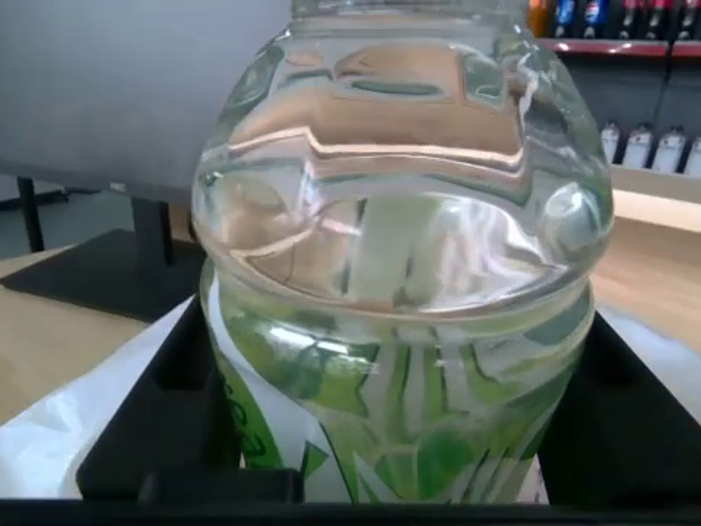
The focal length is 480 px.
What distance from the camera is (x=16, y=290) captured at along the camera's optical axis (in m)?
0.517

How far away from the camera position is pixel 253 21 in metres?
0.439

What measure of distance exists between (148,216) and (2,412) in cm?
27.2

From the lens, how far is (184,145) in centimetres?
48.1

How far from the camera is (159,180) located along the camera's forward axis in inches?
19.63

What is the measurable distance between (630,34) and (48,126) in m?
1.883

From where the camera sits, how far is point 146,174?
505mm

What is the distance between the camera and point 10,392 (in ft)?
1.191

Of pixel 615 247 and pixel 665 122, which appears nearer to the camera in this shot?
pixel 615 247

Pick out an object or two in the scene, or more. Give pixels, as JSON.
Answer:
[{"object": "bag", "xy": [41, 437]}, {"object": "bottle", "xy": [400, 292]}]

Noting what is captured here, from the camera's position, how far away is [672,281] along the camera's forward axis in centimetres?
40.8

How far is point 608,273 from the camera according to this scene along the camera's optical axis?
0.433m

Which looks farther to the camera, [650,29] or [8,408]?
[650,29]

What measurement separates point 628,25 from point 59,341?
6.533 ft

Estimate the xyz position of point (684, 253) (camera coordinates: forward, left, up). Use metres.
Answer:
(0.398, -0.278, 0.008)

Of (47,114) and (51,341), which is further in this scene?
(47,114)

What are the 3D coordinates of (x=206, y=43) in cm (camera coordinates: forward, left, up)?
(45.9, 13.9, 21.3)

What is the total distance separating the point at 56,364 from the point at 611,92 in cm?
200.3
